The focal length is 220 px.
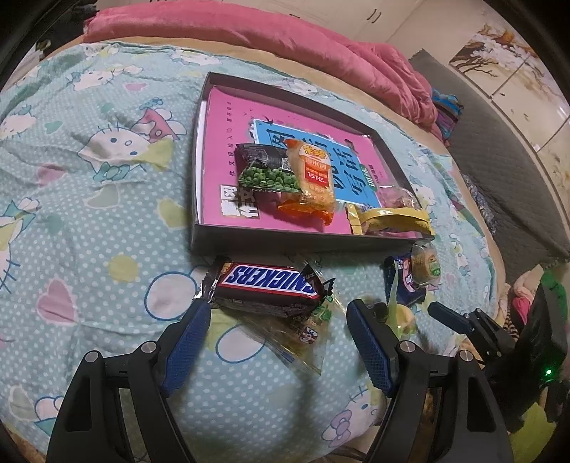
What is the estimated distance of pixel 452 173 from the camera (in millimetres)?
505

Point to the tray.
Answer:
(200, 167)

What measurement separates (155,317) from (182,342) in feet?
0.148

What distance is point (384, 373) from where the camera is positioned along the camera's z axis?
6.4cm

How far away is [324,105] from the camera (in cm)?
28.7

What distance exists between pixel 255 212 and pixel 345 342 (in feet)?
0.433

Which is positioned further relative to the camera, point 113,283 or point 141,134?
point 141,134

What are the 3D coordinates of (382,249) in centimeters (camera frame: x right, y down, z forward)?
(11.3, 0.6, 22.5)

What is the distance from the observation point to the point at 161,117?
0.565 ft

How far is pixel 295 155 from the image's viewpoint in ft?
0.665

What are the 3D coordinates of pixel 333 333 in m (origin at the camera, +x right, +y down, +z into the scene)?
(0.043, 0.073, 0.166)

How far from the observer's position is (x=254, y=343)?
0.133 meters

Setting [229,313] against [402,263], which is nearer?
[229,313]

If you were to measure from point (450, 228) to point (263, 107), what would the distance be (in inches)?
18.38

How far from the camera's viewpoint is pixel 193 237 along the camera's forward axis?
0.126 m

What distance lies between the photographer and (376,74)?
605 millimetres

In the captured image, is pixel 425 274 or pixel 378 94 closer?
pixel 425 274

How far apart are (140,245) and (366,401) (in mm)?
229

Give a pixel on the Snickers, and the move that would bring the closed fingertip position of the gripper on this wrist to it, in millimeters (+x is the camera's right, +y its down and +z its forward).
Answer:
[270,282], offset (-6, -13, -8)
